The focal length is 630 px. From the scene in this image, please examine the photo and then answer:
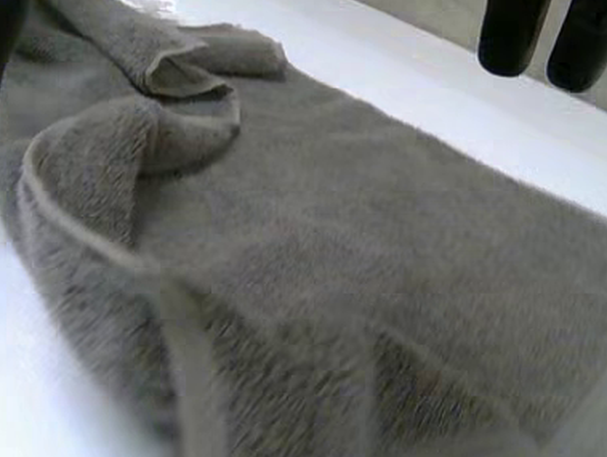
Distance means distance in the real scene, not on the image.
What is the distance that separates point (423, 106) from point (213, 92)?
0.196 meters

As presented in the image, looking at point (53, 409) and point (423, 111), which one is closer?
point (53, 409)

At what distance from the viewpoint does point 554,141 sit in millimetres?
560

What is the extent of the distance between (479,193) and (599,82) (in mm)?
372

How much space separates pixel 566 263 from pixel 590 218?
2.74 inches

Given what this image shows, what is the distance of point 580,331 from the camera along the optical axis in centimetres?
30.5

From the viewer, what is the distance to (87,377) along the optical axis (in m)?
0.222

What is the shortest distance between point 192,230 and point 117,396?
113 mm

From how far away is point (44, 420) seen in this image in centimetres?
20.3

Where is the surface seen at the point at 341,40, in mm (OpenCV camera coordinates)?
(41, -197, 675)

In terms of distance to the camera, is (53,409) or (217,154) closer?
(53,409)

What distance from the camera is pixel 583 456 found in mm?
235

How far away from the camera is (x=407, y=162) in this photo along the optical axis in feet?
1.418

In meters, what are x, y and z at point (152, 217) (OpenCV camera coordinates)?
(-0.075, -0.005, 0.317)

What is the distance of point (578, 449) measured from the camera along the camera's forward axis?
238 mm

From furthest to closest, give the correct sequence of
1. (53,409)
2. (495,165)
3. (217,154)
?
(495,165) > (217,154) > (53,409)

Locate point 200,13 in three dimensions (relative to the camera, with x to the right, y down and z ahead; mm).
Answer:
(-101, -212, 635)

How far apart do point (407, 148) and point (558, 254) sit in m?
0.132

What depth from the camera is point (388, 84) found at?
58.5cm

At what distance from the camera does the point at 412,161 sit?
0.435m

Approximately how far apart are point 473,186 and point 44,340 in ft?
0.948

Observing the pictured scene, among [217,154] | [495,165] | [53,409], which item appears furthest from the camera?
[495,165]
